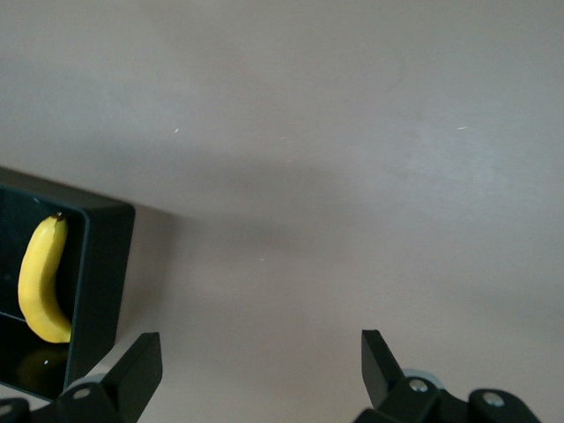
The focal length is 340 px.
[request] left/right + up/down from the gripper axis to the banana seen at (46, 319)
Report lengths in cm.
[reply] 31.0 left / 11.9 down
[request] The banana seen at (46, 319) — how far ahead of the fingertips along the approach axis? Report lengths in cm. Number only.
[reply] 28.6
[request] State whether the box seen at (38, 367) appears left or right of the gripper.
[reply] left
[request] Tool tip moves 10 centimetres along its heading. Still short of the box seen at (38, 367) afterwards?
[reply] Yes
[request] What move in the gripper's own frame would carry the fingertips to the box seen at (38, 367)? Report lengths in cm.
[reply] 30.8 left / 17.4 down / 26.2 forward
